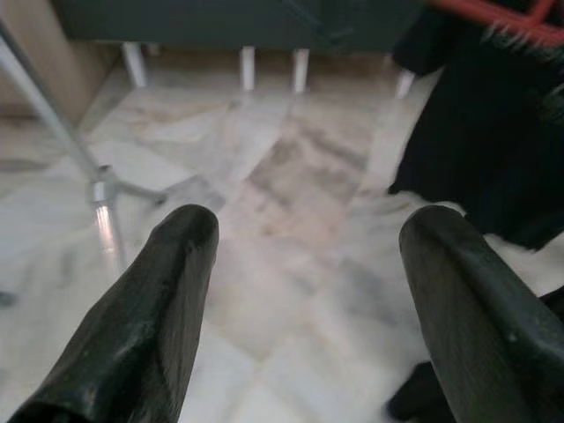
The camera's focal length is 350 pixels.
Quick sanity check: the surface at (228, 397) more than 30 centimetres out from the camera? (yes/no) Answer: Yes
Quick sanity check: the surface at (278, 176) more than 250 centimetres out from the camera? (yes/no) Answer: No
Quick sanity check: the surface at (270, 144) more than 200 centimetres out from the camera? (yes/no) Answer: No
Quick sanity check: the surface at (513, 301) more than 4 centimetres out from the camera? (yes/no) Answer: Yes
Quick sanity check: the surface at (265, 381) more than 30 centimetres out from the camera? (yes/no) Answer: Yes
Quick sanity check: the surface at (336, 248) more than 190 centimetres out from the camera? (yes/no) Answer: No
